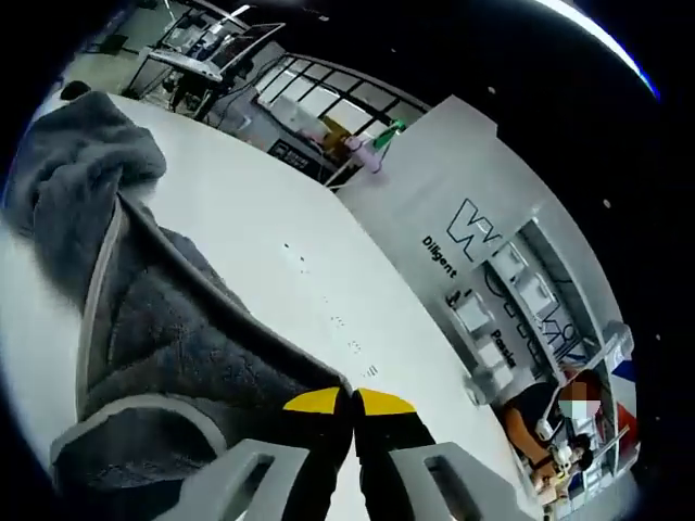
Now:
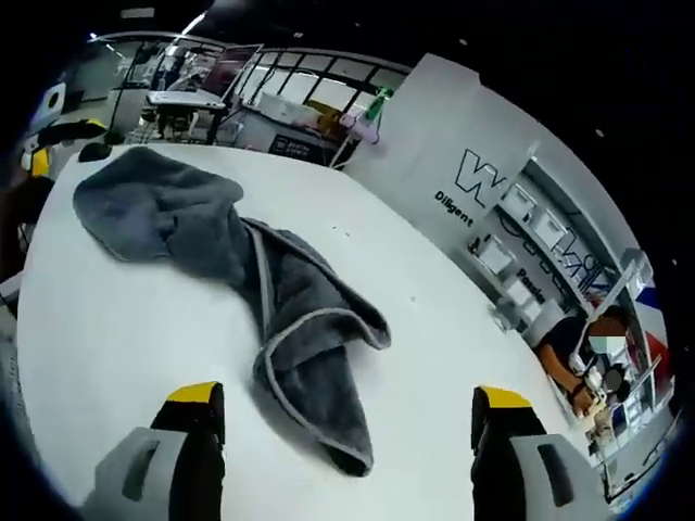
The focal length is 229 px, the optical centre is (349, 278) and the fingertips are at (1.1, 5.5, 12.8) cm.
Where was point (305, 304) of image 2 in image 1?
[145, 369]
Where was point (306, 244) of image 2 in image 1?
[197, 256]
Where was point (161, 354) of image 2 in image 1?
out of view
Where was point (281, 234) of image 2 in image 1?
[164, 234]
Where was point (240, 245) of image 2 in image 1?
[93, 232]
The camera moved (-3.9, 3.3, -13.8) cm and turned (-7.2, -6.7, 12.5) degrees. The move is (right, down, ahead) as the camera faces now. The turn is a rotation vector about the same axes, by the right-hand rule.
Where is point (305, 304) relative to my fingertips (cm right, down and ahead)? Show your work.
Same point in image 1: (145, 369)
Lens distortion: too large to triangulate
Estimated depth: about 21.8 cm
Right of the camera = (x - centre x) * depth / focal length = (305 - 349) * 21.8 / 229 = -4.2 cm
Down from the camera = (y - centre y) * depth / focal length = (304 - 278) * 21.8 / 229 = 2.5 cm
Offset = (right, down, depth) - fingertips = (-4.2, 2.5, 21.8) - (1.1, 5.5, 12.8) = (-5.3, -3.0, 9.0) cm
Between the fingers? no
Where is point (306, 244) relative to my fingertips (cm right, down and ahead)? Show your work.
Same point in image 1: (197, 256)
Lens distortion: too large to triangulate
Estimated depth: about 28.6 cm
Right of the camera = (x - centre x) * depth / focal length = (306 - 349) * 28.6 / 229 = -5.4 cm
Down from the camera = (y - centre y) * depth / focal length = (244 - 278) * 28.6 / 229 = -4.2 cm
Offset = (right, down, depth) - fingertips = (-5.4, -4.2, 28.6) - (1.1, 5.5, 12.8) = (-6.5, -9.7, 15.8) cm
Between the fingers? no
